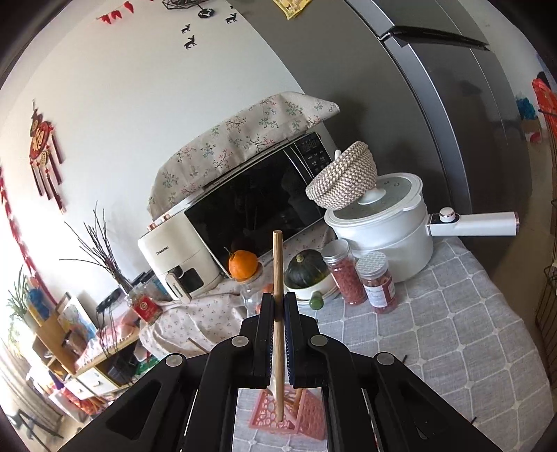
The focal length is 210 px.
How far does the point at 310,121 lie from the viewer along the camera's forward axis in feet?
1.68

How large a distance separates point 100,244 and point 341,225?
1.03m

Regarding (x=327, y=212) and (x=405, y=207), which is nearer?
(x=405, y=207)

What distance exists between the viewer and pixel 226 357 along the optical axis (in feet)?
0.23

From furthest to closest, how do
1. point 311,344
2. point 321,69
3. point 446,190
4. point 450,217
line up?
point 321,69 → point 446,190 → point 450,217 → point 311,344

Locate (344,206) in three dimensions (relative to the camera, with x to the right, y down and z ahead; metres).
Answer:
(0.130, -0.078, 0.419)

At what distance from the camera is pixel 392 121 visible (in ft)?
1.51

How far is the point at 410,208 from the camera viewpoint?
0.31 m

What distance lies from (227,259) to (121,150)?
29.59 inches

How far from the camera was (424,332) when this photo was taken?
28.8 cm

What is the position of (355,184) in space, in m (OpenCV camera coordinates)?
(0.143, -0.115, 0.380)

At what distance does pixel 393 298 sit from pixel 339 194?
0.750 ft

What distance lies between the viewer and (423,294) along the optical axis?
349 millimetres

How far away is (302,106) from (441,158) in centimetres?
38.7

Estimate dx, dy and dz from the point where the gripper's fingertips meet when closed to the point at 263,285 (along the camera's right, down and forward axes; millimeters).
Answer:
(-45, 74, 445)

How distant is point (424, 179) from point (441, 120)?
205 millimetres

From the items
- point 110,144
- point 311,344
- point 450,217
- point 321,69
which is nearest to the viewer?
point 311,344

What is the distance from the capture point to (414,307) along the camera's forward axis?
344 mm

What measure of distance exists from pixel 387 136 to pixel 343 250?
0.41m

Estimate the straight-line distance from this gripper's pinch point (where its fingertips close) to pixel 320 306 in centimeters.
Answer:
32.9

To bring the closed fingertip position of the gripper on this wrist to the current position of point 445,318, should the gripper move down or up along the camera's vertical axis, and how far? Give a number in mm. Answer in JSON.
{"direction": "down", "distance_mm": 94}

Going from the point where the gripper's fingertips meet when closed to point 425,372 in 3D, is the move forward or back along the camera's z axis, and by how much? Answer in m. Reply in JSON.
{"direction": "forward", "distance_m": 0.102}

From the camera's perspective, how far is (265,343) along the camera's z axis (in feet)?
0.26

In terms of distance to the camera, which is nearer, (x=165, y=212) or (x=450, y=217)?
(x=450, y=217)

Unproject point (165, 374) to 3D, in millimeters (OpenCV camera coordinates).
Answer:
(-39, 45, 56)

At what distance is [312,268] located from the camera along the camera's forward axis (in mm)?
499

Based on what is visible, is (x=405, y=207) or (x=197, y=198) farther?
(x=197, y=198)
